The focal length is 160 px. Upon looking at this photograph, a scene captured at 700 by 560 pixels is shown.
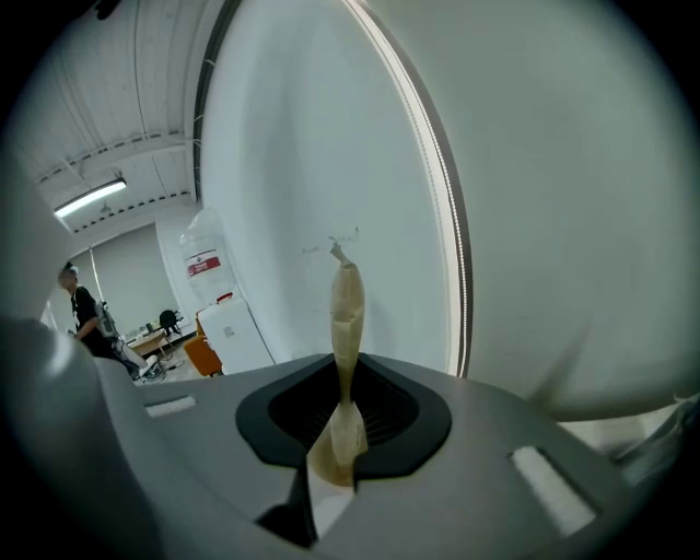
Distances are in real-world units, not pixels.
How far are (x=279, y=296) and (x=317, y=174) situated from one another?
0.290m

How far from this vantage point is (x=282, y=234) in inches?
10.03

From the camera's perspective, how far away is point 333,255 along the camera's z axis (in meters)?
0.185

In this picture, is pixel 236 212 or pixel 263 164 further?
pixel 236 212

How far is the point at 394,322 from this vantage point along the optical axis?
15.7 cm

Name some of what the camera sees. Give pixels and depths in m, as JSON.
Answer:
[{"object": "pale wooden toothbrush", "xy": [347, 316], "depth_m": 0.089}]

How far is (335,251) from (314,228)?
0.049 metres

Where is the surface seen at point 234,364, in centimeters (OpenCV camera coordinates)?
(-67.7, 53.0, 76.8)

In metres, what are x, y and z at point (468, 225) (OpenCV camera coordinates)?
(0.175, -0.071, 0.211)

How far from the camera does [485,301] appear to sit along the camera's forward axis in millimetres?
222

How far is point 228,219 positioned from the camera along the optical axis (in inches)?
23.21

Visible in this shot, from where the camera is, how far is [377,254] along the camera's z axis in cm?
14.3

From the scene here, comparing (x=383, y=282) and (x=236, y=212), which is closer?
(x=383, y=282)

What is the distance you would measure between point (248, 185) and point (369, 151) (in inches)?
13.17

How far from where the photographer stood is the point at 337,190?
0.150 m

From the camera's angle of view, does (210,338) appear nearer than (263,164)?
No

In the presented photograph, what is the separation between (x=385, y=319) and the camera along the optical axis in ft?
0.533

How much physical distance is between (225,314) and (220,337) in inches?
5.26
